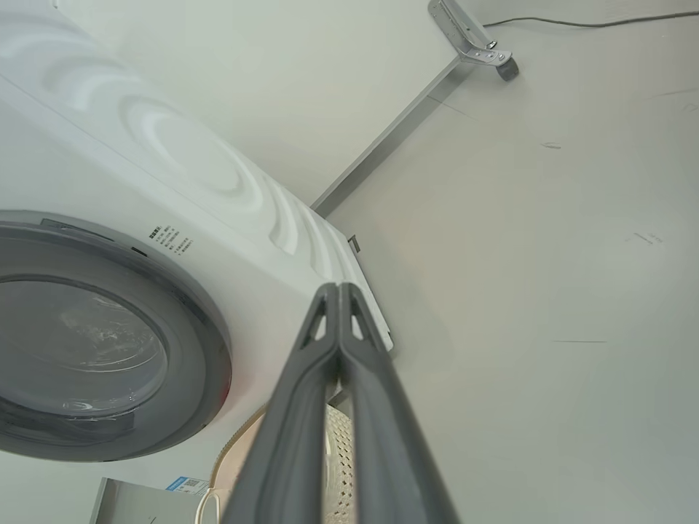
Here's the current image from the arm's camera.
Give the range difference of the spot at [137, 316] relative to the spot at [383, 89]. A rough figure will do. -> -56 centimetres.
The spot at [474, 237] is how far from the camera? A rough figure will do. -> 73 centimetres.
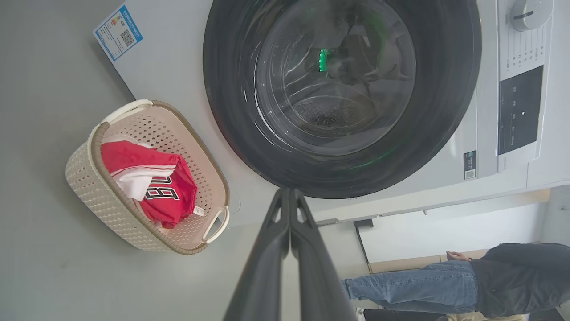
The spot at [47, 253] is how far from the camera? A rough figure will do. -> 33 centimetres.
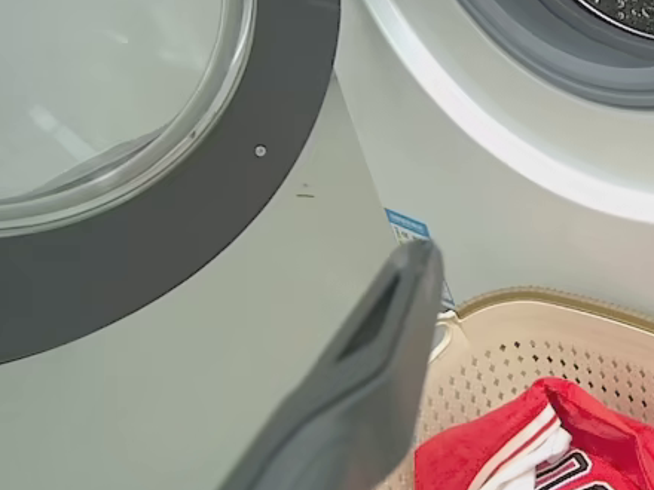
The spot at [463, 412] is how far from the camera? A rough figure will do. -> 59 centimetres.
